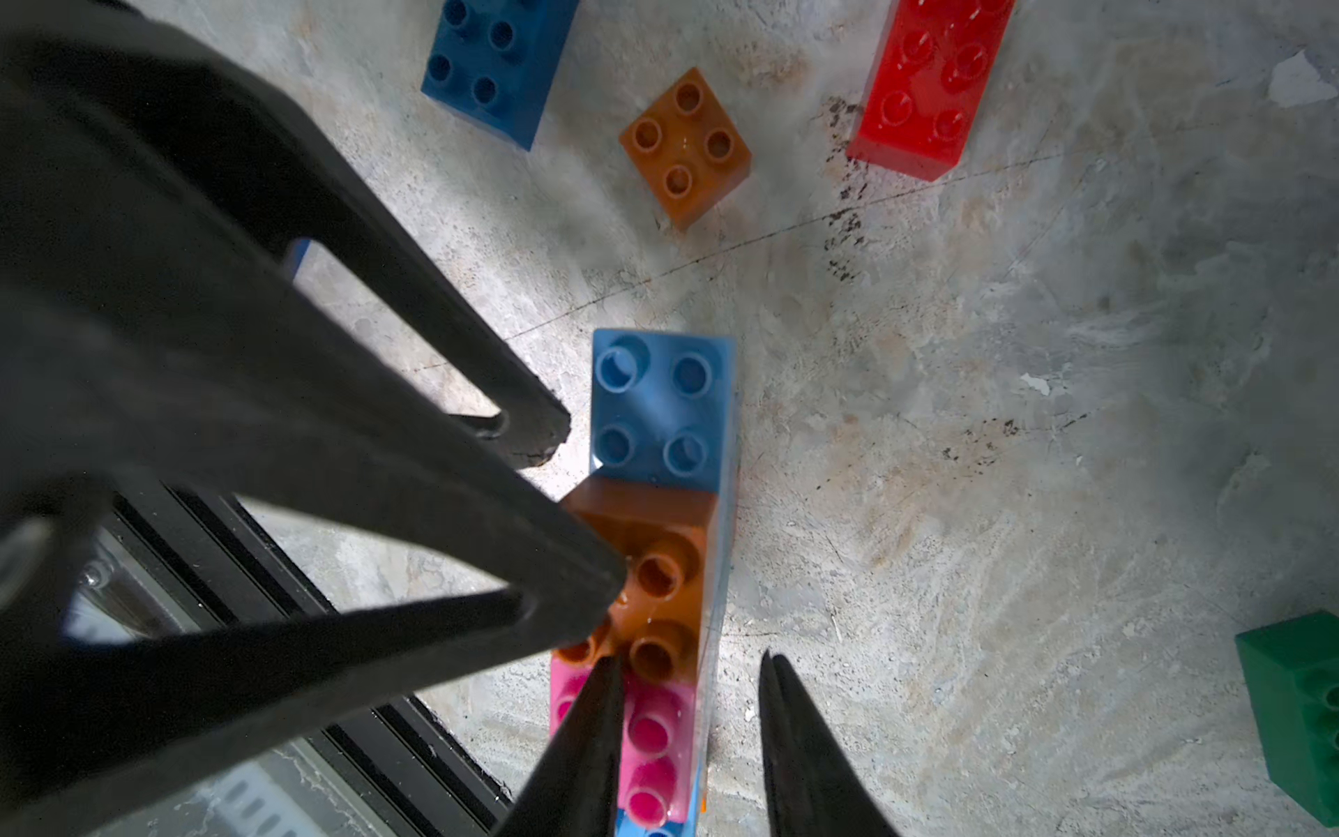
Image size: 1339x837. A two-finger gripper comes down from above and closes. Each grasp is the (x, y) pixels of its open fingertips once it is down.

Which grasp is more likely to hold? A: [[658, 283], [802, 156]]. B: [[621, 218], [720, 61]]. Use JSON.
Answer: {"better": "B", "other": "slips"}

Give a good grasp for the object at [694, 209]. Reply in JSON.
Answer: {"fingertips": [[626, 216], [752, 105]]}

